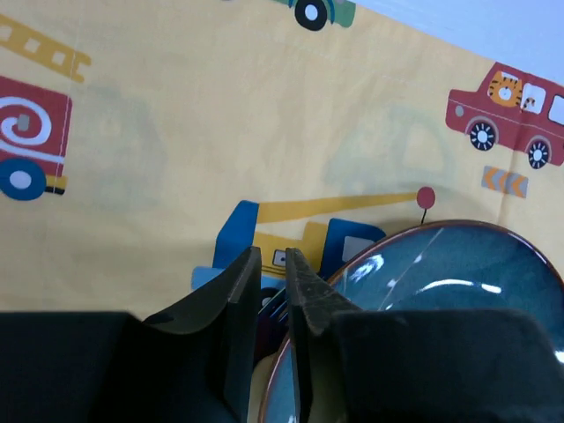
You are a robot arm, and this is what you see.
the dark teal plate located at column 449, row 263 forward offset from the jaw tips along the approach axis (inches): 1
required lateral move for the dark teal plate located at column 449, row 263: right
